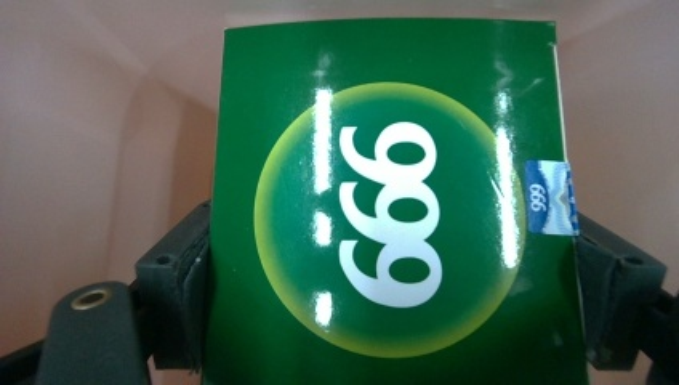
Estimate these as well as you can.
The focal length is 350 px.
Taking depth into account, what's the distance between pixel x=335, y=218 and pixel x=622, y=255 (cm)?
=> 5.5 cm
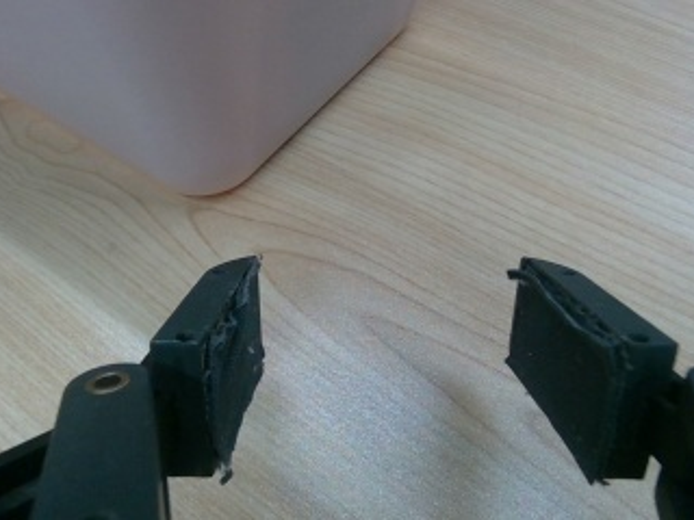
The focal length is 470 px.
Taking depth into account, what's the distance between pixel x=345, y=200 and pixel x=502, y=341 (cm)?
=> 6.7 cm
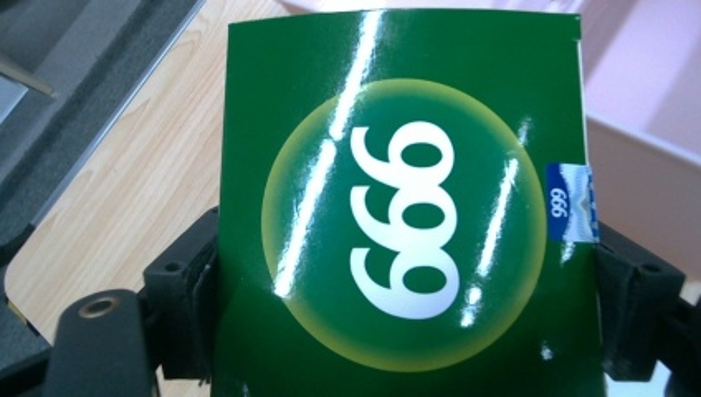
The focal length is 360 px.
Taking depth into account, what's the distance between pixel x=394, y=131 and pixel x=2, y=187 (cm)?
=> 154.1 cm
